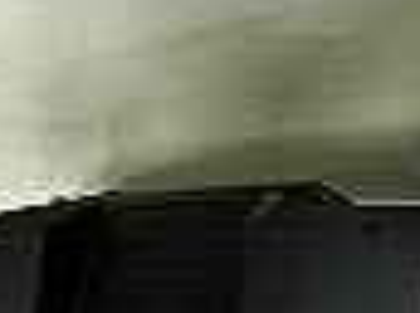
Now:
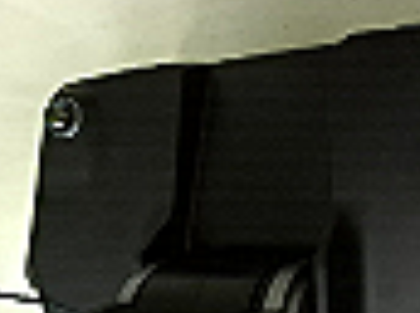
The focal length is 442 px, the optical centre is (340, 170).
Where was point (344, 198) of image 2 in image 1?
out of view
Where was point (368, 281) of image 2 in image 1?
out of view
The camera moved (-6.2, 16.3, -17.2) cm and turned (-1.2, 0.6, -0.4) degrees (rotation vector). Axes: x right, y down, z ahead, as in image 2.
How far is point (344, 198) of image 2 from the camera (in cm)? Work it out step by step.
Same point in image 1: out of view, so can't triangulate
Depth ~ 43.5 cm
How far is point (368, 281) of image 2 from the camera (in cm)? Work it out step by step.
Same point in image 1: out of view, so can't triangulate
Depth ~ 41.7 cm
